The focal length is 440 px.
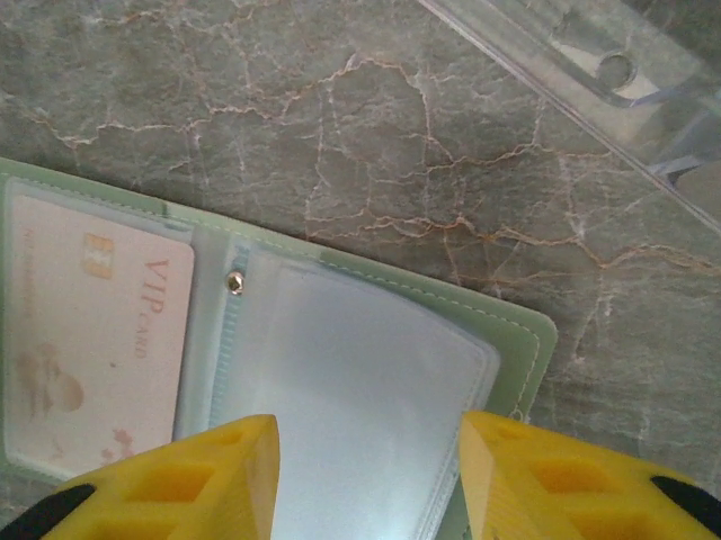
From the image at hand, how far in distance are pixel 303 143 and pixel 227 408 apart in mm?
79

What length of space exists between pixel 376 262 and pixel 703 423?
0.277 feet

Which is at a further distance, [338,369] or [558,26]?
[338,369]

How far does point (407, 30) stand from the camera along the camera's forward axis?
96 mm

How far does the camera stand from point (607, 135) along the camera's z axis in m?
0.092

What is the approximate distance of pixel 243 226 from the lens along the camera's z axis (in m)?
0.115

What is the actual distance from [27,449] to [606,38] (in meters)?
0.211

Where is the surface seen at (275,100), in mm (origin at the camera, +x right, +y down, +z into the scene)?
(-22, -40, 106)

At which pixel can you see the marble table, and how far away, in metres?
(283,113), 0.107 metres

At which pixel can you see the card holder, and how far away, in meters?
(526, 350), 0.106 meters

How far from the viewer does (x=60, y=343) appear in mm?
139

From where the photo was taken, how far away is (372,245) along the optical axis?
4.30 inches

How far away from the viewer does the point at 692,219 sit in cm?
9.2

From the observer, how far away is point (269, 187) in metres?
0.112

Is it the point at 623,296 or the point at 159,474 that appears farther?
the point at 623,296

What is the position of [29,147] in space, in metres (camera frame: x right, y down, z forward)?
(-0.096, -0.034, 0.125)

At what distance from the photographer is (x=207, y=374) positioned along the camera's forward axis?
0.419ft

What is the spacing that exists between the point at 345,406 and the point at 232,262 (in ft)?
0.163

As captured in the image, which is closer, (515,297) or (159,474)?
(159,474)

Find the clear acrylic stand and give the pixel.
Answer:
(586, 68)
